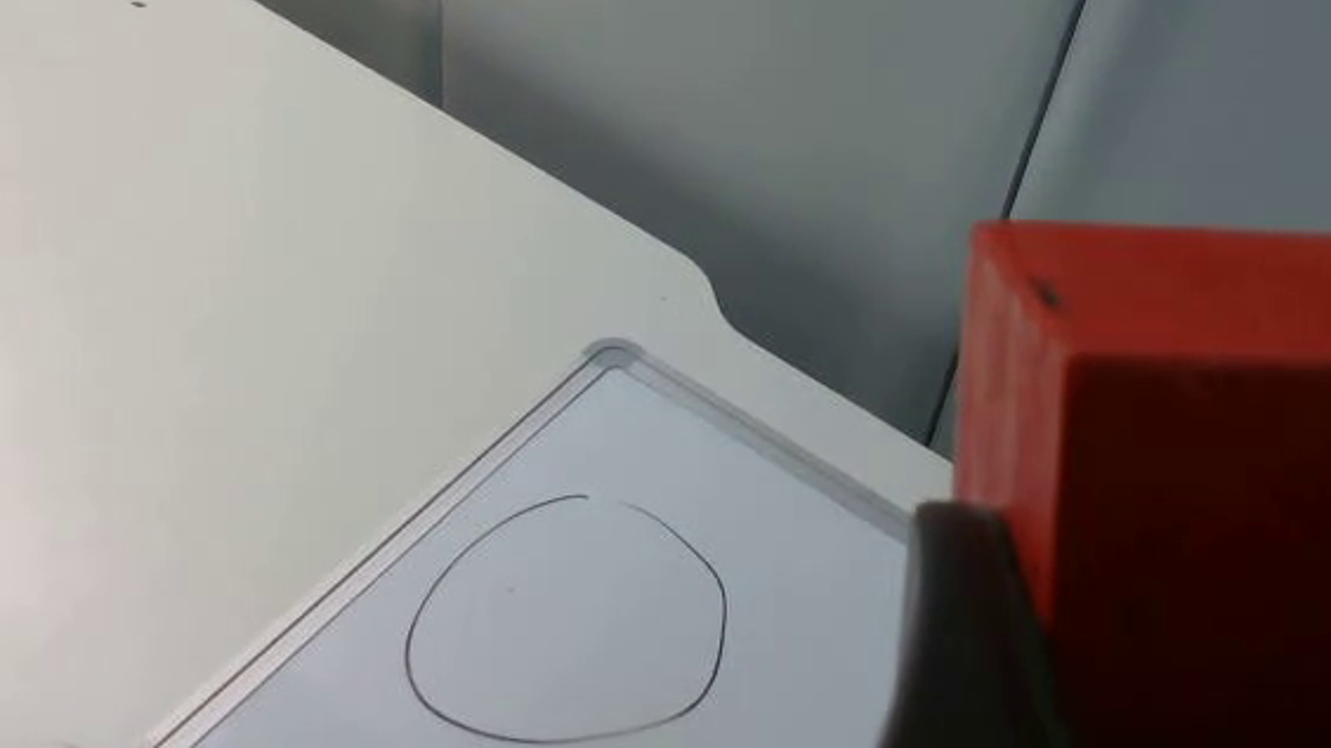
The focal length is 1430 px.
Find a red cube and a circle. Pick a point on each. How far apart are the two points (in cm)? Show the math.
Red cube: pixel (1240, 477), depth ≈ 9.6 cm
Circle: pixel (562, 624), depth ≈ 62.3 cm
Difference in the image plane ≈ 19.4 cm
Depth difference = 62.3 - 9.6 = 52.7 cm
Distance = sqrt(difference in the image plane^2 + depth difference^2) = sqrt(19.4^2 + 52.7^2) = 56.2 cm
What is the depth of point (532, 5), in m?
0.867
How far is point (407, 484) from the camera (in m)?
0.674
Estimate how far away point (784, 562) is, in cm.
66.4
